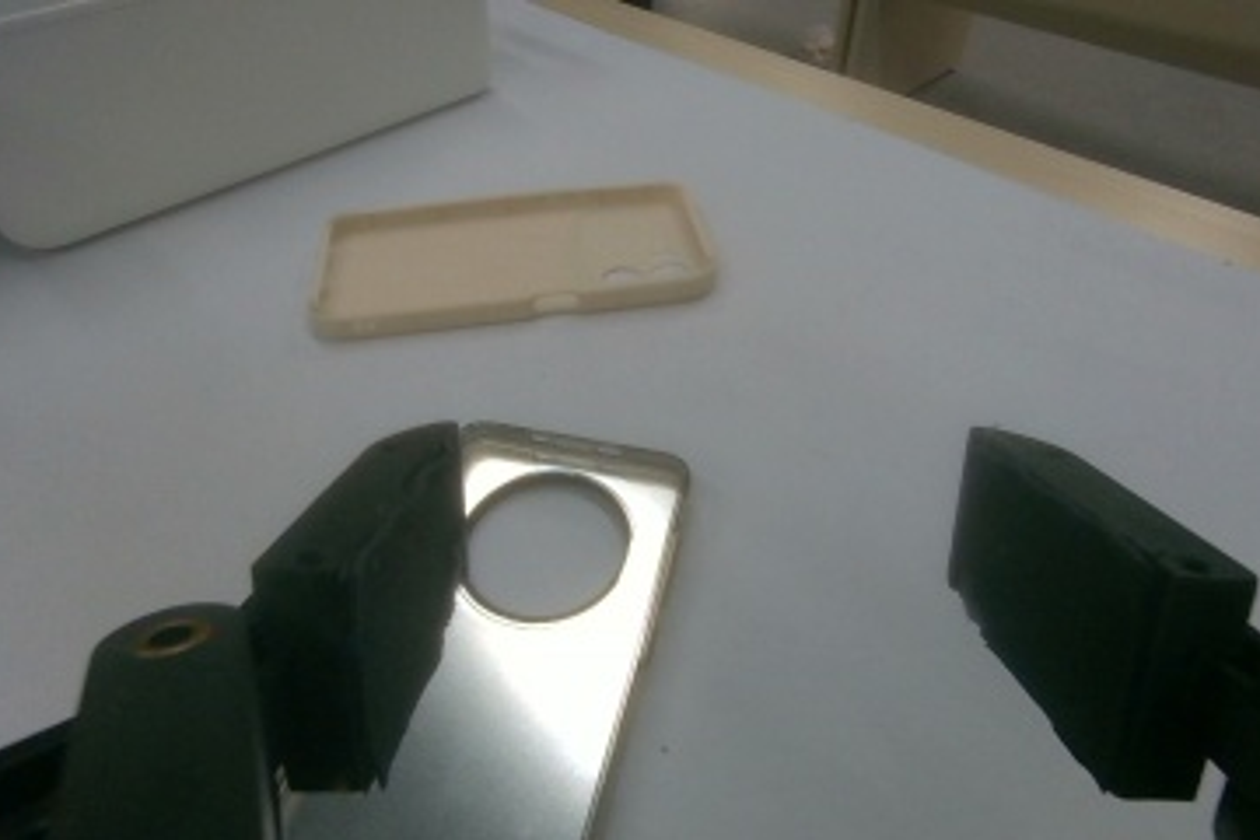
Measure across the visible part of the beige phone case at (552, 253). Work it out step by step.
Physical span ≈ 16.9 cm
Edges: (315, 281), (708, 236)
Span in the image = √((708 - 315)² + (281 - 236)²) = 396 px
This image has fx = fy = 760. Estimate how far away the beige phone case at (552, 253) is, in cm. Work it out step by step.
Depth = focal length × physical span / span in the image = 760 × 16.9 / 396 = 32.4 cm
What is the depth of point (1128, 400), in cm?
27.3
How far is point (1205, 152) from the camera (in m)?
1.797
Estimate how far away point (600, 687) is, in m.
0.200
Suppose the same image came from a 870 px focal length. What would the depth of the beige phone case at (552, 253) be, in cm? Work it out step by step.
Depth = focal length × physical span / span in the image = 870 × 16.9 / 396 = 37.1 cm
